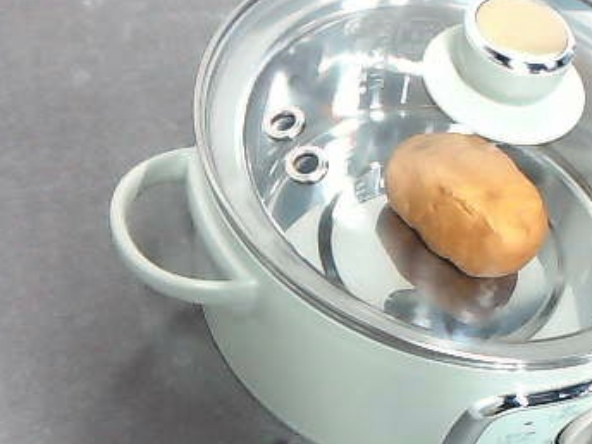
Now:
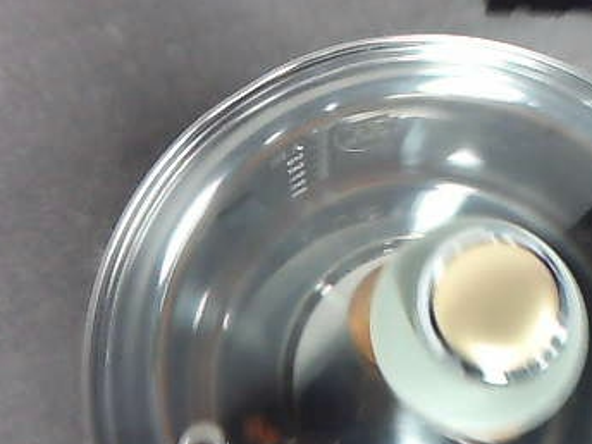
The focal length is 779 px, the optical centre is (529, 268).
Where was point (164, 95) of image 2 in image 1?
hidden
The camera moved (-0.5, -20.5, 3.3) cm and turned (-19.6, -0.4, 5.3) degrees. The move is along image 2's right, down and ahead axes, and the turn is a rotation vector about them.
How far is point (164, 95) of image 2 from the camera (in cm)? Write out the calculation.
Match in image 1: hidden, so can't triangulate
Estimated depth ≈ 42.4 cm
